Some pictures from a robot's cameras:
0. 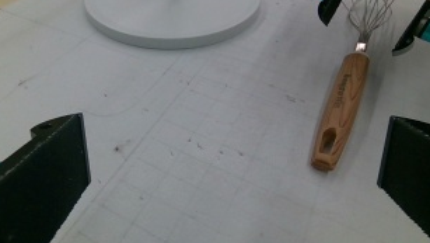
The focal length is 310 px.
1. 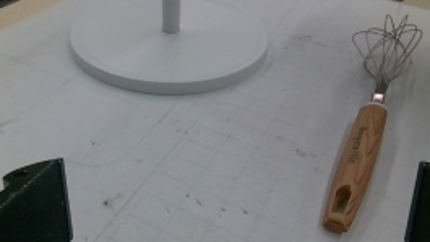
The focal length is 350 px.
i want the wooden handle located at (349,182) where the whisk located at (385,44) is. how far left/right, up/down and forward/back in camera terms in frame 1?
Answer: Right 0.119 meters, up 0.147 meters and forward 0.183 meters.
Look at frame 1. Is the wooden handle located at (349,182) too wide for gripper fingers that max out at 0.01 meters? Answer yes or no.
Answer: Yes.
